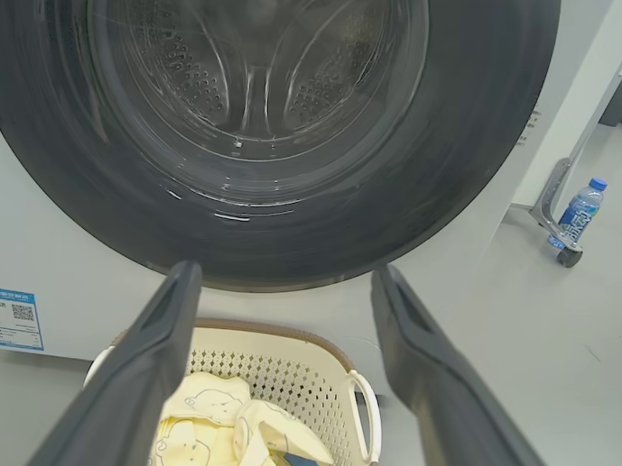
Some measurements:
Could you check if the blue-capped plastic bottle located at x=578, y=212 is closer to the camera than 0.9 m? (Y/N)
N
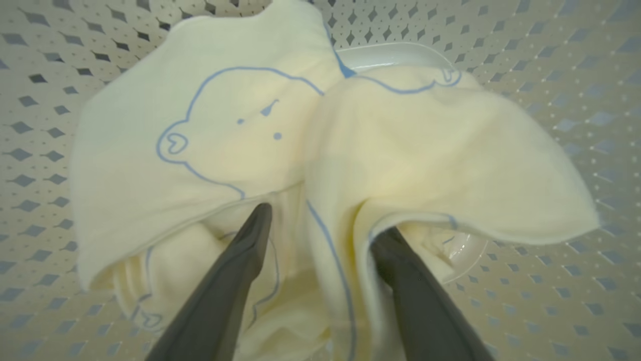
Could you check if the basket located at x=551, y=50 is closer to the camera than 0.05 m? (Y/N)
N
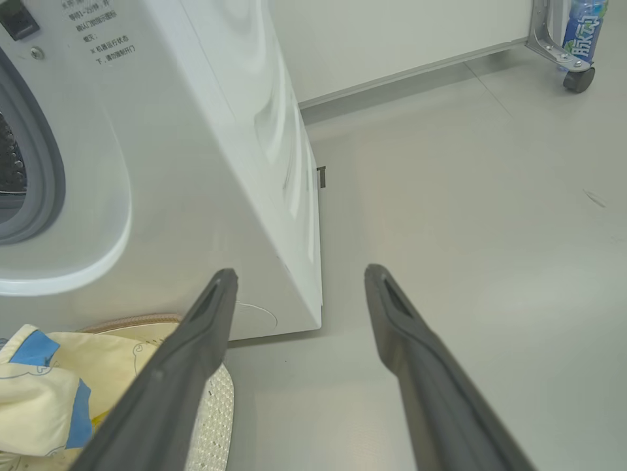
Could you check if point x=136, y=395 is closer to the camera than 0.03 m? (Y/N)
N
